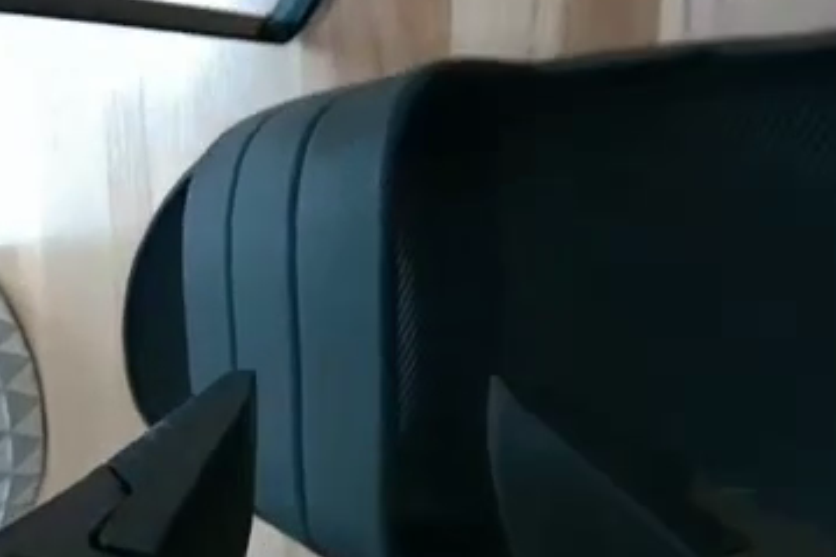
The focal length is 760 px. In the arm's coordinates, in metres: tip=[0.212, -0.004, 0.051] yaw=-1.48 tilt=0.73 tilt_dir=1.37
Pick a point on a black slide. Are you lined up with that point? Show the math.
Black slide: at (662, 297)
Going straight down, the gripper lands at: (421, 396)
Gap right in the picture ≈ 0.024 m
Gap up in the picture ≈ 0.014 m
Picture right, in the arm's axes = (cos(yaw), sin(yaw)) = (cos(-1.48), sin(-1.48)) = (0.091, -0.996)
Picture up, in the arm's axes = (-sin(yaw), cos(yaw)) = (0.996, 0.091)
Move = gap right * picture right + gap up * picture up = 0.024 * (0.091, -0.996) + 0.014 * (0.996, 0.091) = (0.016, -0.023) m
Goal = tip + move = (0.212, -0.004) + (0.016, -0.023) = (0.228, -0.027) m
Distance to move = sqrt(0.016^2 + (-0.023)^2) = 0.028 m
Lined up (within 0.02 m)? 0.028 >= 0.02, so no
